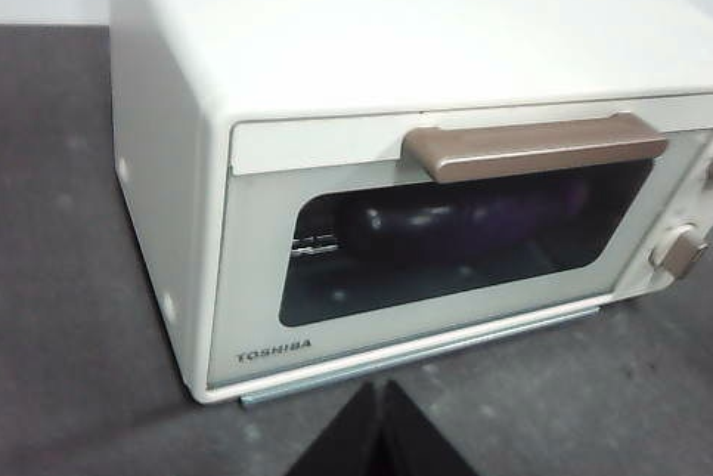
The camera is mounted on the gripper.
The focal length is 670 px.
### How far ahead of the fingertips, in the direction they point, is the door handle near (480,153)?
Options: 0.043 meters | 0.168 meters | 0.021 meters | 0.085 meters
0.168 meters

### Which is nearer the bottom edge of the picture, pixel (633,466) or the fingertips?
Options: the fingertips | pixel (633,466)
pixel (633,466)

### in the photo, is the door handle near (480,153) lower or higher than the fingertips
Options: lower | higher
higher

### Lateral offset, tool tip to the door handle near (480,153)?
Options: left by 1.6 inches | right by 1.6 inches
right by 1.6 inches

